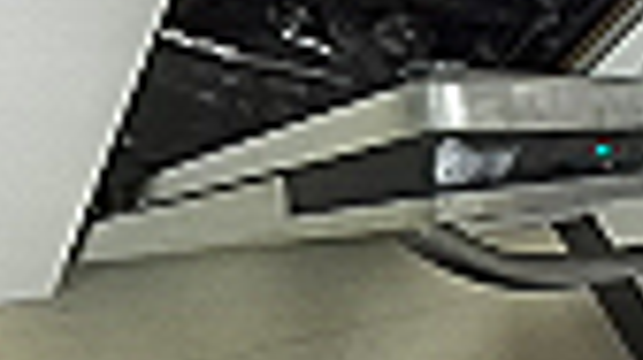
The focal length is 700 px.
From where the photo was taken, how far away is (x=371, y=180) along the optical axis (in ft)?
1.522

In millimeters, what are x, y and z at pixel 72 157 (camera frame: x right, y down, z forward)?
(-259, -26, 793)

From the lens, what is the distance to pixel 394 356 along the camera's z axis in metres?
1.296

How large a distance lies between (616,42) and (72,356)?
87.0 centimetres

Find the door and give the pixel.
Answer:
[447,157]

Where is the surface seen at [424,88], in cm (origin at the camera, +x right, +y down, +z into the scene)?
(6.2, -5.5, 41.4)

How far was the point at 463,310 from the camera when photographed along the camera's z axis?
1437mm

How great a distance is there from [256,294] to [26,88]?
2.113ft

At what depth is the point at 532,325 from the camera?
149.7 centimetres

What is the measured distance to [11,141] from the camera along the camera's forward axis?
759mm

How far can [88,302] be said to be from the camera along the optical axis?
1129 mm

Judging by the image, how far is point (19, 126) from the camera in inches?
29.35

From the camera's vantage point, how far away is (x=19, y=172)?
2.630ft

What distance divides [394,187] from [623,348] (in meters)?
1.364

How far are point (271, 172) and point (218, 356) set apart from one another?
63.1 centimetres
